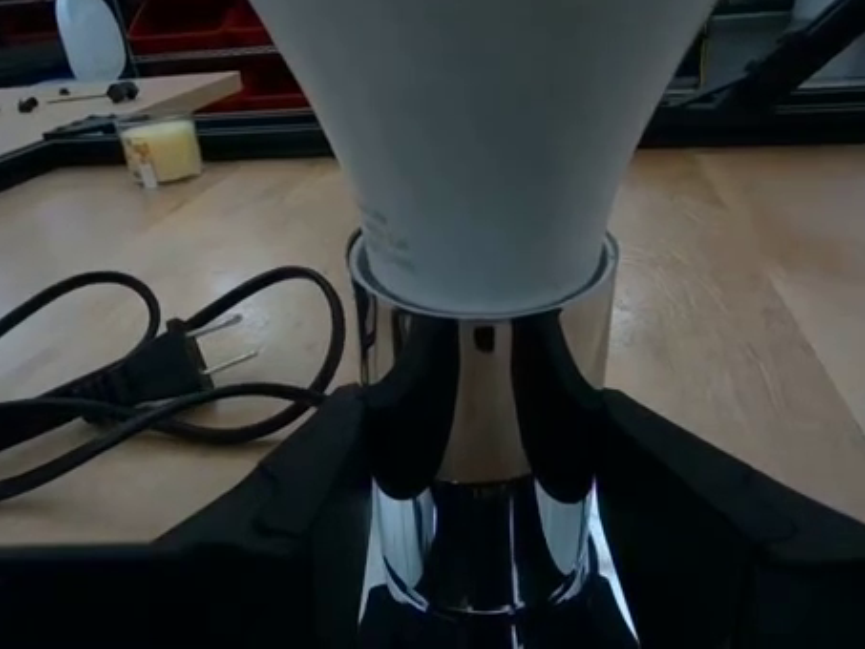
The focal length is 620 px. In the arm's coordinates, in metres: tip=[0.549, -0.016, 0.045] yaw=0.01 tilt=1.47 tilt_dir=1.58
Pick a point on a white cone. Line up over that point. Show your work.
White cone: at (485, 67)
Spot straight below the gripper: (490, 603)
Gap right in the picture ≈ -0.001 m
Gap up in the picture ≈ -0.026 m (as if seen from straight overhead; perspective puts the point's pixel above the landing spot)
Picture right, in the arm's axes = (cos(yaw), sin(yaw)) = (cos(0.01), sin(0.01)) = (1.000, 0.010)
Picture up, in the arm's axes = (-sin(yaw), cos(yaw)) = (-0.010, 1.000)
Move = gap right * picture right + gap up * picture up = -0.001 * (1.000, 0.010) + (-0.026) * (-0.010, 1.000) = (-0.001, -0.026) m
Target = tip + move = (0.549, -0.016) + (-0.001, -0.026) = (0.548, -0.042) m
Length of the move = sqrt((-0.001)^2 + (-0.026)^2) = 0.026 m
Already lined up (within 0.02 m)? 0.026 >= 0.02, so no
